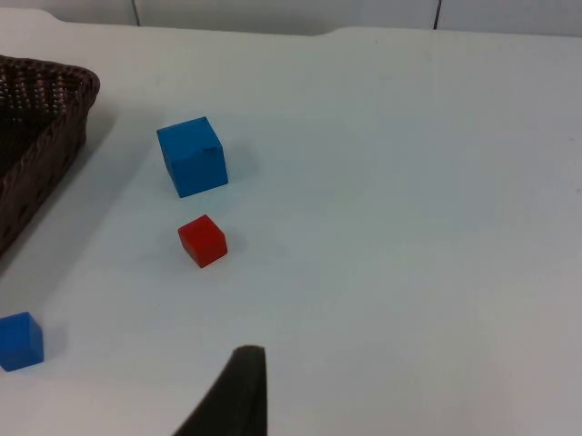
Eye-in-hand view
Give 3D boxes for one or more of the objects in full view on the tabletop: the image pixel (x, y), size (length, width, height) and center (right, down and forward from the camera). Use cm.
red cube: [201, 238], [3.2, 3.0, 2.7], [-7.5, 2.3, 47.5] cm
blue cube: [193, 153], [5.2, 4.6, 5.2], [-9.4, -5.4, 52.9] cm

